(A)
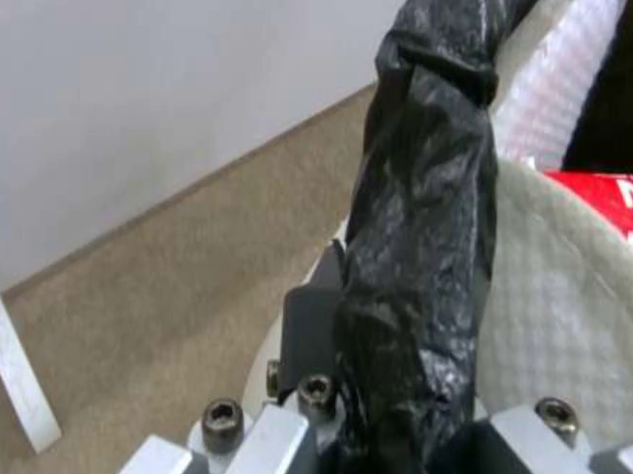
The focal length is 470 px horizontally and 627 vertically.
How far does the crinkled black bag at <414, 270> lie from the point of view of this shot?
About 9.7 cm.
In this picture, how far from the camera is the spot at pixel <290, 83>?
Looks like 63.6 cm.
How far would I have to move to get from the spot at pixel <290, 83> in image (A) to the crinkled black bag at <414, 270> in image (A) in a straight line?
It's about 56.4 cm.
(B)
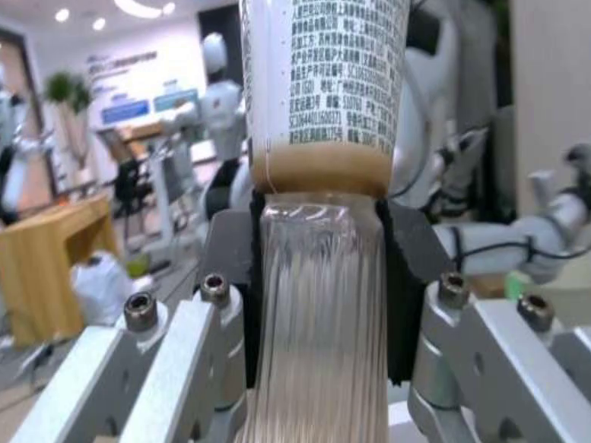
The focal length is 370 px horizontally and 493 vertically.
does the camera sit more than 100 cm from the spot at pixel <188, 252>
yes
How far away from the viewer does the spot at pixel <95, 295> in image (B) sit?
Estimated at 186.5 cm.
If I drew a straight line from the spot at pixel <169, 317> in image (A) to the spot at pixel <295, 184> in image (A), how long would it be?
~22.4 cm
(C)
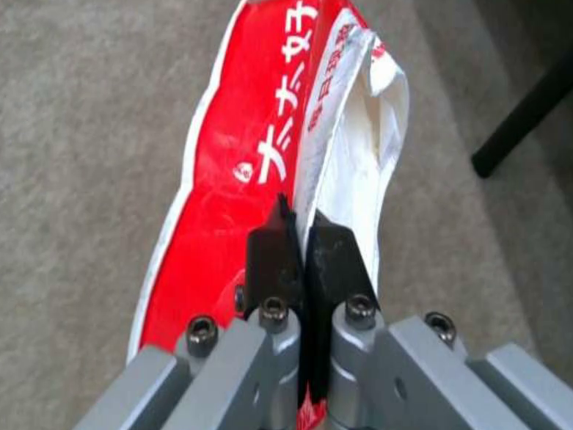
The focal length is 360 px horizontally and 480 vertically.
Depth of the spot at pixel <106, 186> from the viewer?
I'd estimate 28.7 cm.
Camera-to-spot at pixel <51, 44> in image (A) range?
Maybe 40.5 cm.
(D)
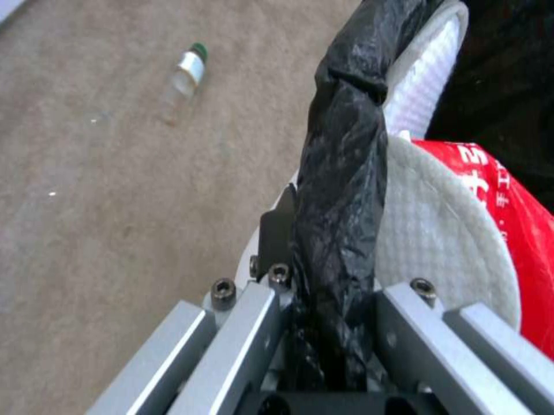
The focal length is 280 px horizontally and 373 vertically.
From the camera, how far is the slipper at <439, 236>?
I'd estimate 11.5 cm.
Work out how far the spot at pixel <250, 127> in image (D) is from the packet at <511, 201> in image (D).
Just about 54.8 cm.
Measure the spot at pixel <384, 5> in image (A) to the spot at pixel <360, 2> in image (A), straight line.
Around 4.6 cm, point to point.
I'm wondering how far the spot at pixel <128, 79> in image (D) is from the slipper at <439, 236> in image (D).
The distance is about 65.1 cm.
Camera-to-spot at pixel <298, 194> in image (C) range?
That's 12.7 cm.
